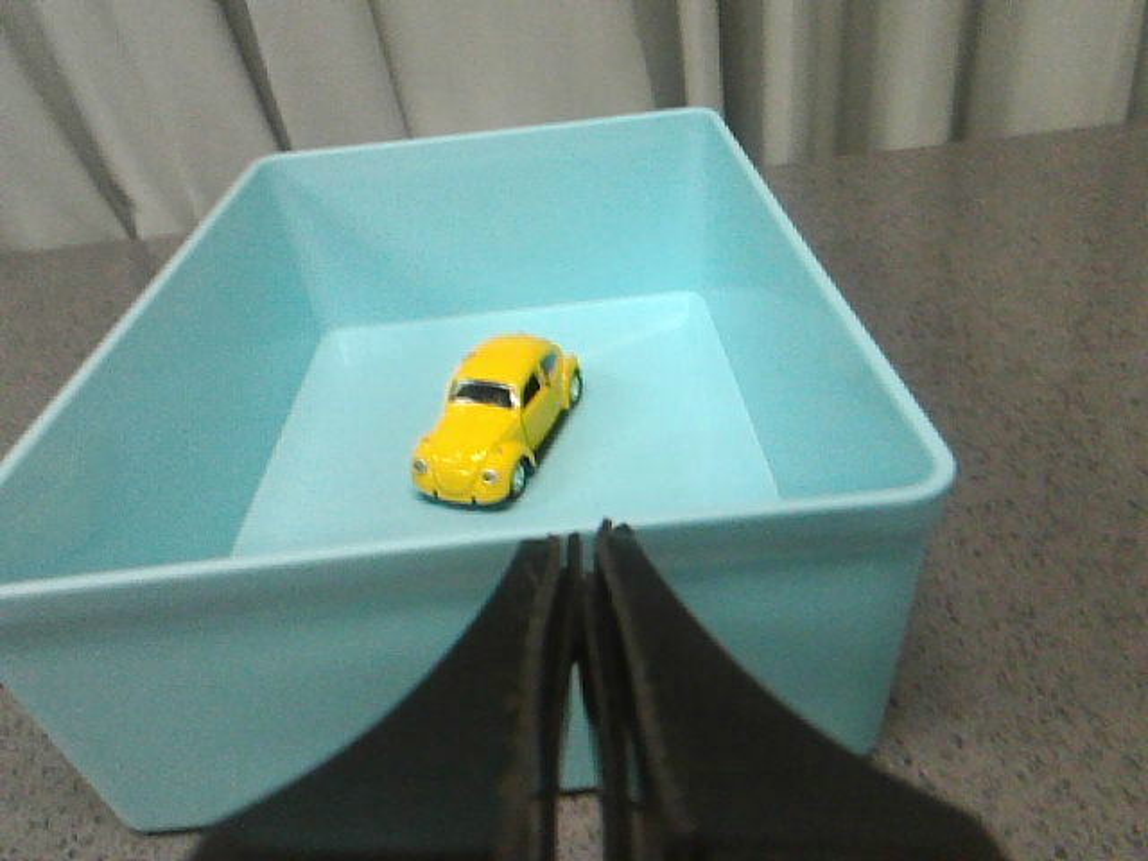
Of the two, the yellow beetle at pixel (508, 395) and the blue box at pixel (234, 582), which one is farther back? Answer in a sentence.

I'd go with the yellow beetle.

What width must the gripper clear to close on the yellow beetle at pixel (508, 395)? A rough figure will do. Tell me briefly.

Something like 4 cm.

